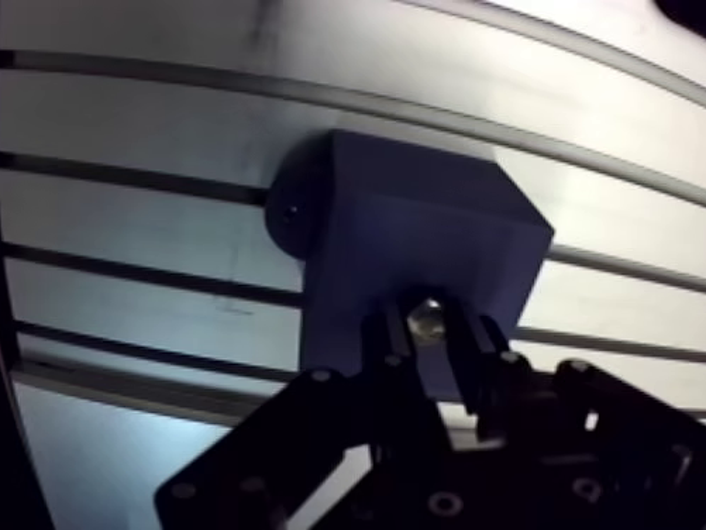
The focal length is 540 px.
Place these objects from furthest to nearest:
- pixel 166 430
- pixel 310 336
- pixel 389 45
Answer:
pixel 166 430, pixel 389 45, pixel 310 336

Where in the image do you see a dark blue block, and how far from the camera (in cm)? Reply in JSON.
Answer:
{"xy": [420, 231], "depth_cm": 16.8}

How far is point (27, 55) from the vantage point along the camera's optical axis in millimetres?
200

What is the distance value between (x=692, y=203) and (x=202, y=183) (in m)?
0.251

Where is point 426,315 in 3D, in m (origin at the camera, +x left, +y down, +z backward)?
(-0.024, 0.016, -0.176)

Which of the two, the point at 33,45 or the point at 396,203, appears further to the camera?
the point at 33,45

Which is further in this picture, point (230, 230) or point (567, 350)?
point (567, 350)

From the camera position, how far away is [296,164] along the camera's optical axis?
0.229m

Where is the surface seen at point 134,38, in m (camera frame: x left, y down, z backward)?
(0.089, -0.094, -0.197)

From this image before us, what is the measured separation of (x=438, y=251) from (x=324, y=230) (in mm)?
38

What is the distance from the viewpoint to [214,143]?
0.730 ft

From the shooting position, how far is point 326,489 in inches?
12.62

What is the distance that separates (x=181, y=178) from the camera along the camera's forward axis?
236mm

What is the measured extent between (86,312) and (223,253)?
0.285 feet

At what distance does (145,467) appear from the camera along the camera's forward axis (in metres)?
0.304

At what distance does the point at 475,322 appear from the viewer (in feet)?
0.530

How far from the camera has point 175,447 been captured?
0.296 meters

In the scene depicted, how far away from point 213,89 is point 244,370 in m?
0.151

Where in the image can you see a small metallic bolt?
[424, 320]
